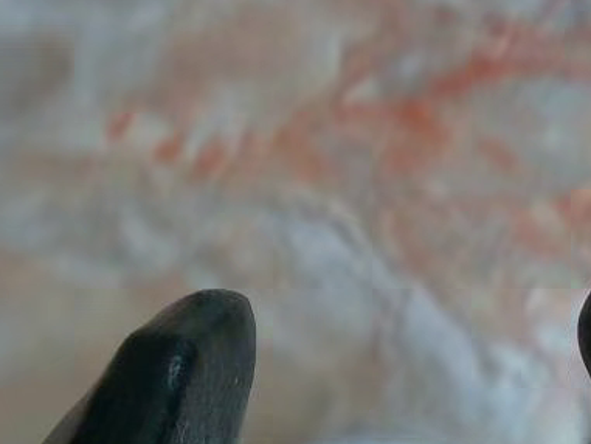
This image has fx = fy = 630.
### Please compare the spot at <393, 401> and the spot at <48, 17> and say which is nearer to the camera. Format: JSON
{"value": "spot at <393, 401>"}

### What depth does the camera see the spot at <528, 134> at in mm? Format: JSON
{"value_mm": 370}

### Find the distance between the spot at <393, 401> and the spot at <461, 294>. (Unit: mm) Format: JSON
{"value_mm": 67}

### Along the viewing direction, how far away is the spot at <447, 174> in mm? Format: JSON
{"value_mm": 330}

### Report the point-to-point distance between the spot at <528, 134> and the spot at <67, 149>. (Unit: mm) Format: JSON
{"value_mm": 252}

### How far away from the viewer does the spot at <242, 244> sit in mm? Format: JSON
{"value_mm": 273}

